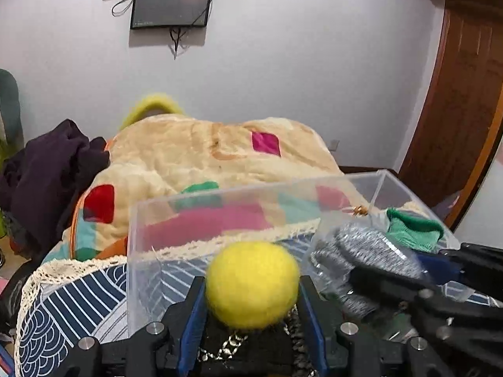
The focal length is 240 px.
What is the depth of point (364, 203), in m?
0.256
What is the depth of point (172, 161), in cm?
55.3
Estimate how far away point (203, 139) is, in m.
0.605
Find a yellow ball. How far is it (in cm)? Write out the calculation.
Pixel: (253, 279)
Edges: (206, 285), (298, 285)
Apparent size = 298 - 206 = 92 px
Physical size ~ 4.3 cm
Distance = focal length * physical size / apparent size = 240 * 4.3 / 92 = 11.2 cm
